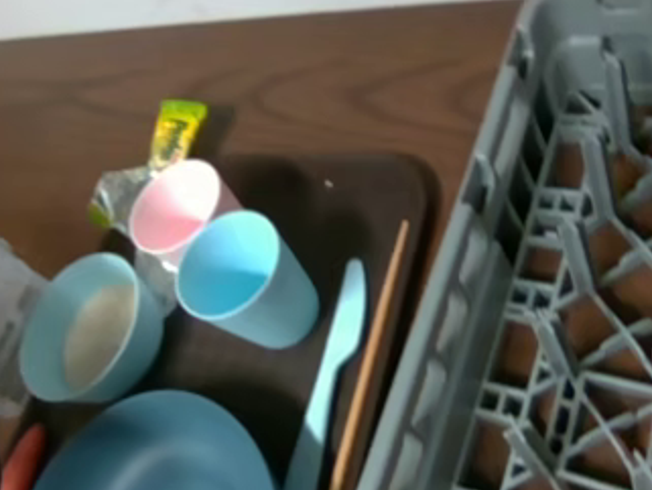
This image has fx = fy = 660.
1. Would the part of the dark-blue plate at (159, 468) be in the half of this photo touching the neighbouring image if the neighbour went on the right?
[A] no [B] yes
[A]
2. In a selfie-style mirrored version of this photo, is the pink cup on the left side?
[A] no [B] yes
[A]
